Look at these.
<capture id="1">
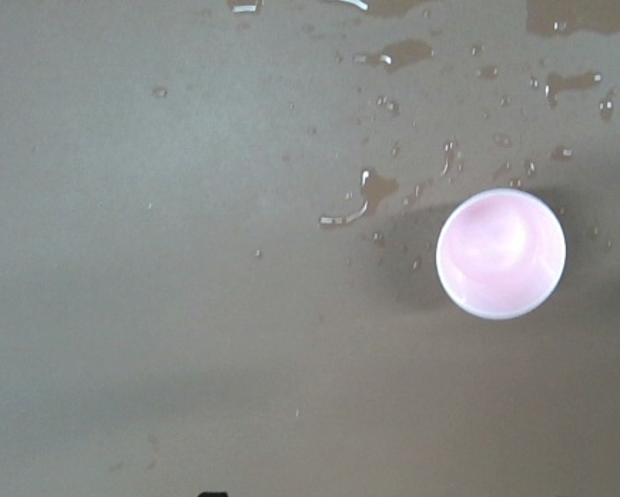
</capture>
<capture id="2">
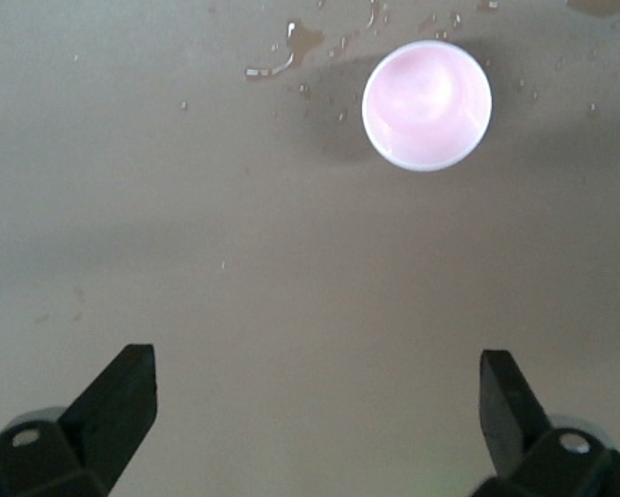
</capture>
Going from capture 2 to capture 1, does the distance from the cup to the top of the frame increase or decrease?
increase

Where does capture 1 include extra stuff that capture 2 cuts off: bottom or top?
top

